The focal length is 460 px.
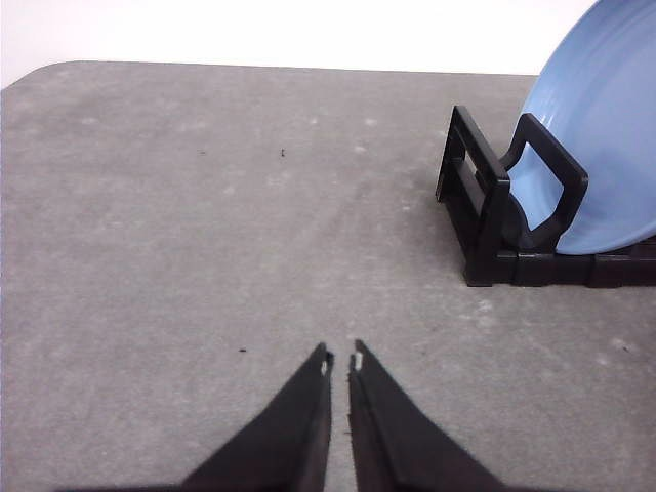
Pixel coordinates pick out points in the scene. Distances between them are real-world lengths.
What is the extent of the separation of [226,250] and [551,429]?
0.748 feet

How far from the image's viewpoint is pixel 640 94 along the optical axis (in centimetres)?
32.9

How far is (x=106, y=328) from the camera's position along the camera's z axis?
26.8cm

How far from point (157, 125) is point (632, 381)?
18.82 inches

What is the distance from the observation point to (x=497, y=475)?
208 mm

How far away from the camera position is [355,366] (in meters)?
0.11

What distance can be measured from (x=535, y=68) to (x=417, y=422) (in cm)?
73.3

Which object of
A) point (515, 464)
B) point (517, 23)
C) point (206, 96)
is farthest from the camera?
point (517, 23)

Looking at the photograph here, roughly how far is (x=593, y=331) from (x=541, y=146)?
130mm

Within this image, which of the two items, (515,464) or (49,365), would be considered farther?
(49,365)

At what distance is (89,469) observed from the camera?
7.96 inches

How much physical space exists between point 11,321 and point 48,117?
0.33 meters

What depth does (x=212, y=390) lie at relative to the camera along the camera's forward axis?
0.779 feet

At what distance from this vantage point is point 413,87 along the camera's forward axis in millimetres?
637

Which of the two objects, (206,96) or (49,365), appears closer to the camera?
(49,365)

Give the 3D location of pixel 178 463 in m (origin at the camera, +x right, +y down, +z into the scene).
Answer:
(-0.071, 0.096, 0.206)

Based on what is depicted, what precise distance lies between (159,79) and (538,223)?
1.719ft

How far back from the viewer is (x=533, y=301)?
0.990 ft

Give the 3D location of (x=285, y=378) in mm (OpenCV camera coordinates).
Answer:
(-29, 70, 245)

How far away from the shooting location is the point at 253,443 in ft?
0.26

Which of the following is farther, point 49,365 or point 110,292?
point 110,292

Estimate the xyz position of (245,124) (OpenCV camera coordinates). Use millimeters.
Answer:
(-106, -133, 514)

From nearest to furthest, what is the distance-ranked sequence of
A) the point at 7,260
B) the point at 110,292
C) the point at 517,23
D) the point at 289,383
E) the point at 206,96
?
the point at 289,383
the point at 110,292
the point at 7,260
the point at 206,96
the point at 517,23
